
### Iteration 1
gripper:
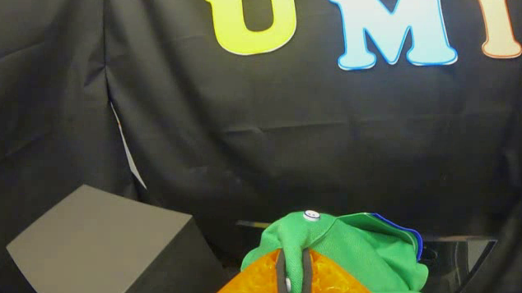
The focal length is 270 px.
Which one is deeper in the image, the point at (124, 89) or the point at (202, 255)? point at (124, 89)

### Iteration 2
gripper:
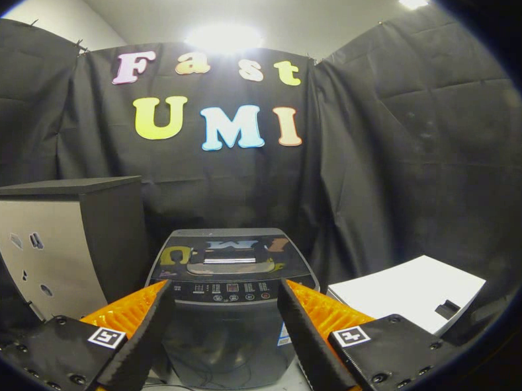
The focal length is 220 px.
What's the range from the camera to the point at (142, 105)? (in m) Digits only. 1.021
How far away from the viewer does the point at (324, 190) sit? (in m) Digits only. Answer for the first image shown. 0.895
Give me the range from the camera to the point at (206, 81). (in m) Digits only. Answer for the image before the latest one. 0.884
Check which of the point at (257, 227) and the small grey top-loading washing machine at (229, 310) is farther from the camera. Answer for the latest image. point at (257, 227)
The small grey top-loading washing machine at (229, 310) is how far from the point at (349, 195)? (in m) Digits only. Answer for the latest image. 0.908
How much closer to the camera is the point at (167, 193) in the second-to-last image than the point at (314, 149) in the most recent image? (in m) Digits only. 0.211
